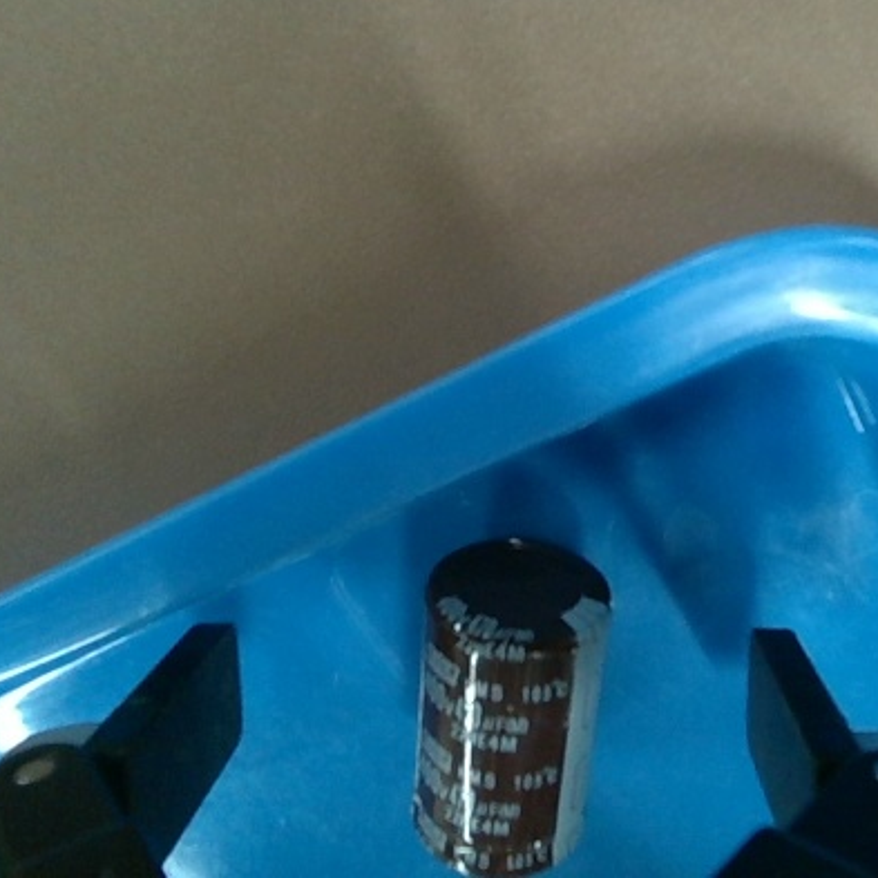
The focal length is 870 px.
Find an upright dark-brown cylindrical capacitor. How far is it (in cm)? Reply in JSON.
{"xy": [508, 727], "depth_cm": 12.9}
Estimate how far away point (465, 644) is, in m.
0.128
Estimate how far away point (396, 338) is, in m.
0.141
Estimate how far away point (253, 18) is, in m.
0.128
